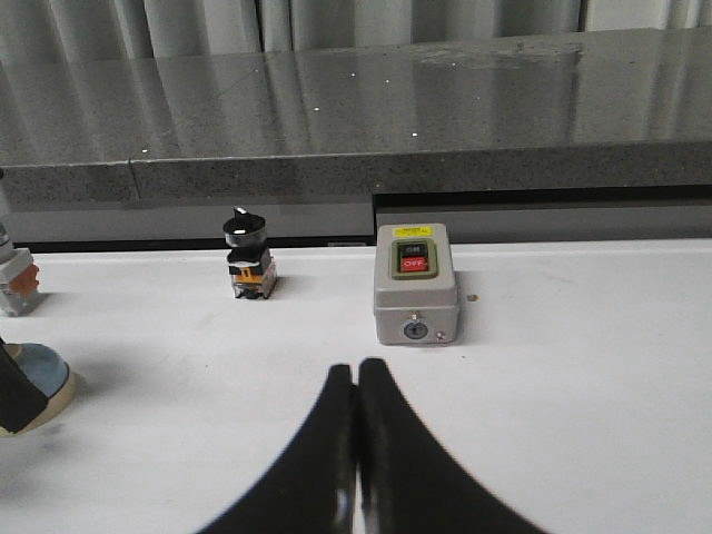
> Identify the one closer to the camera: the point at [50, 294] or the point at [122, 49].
point at [50, 294]
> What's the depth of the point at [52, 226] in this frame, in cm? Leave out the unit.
55.8
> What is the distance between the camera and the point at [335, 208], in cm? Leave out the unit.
52.0
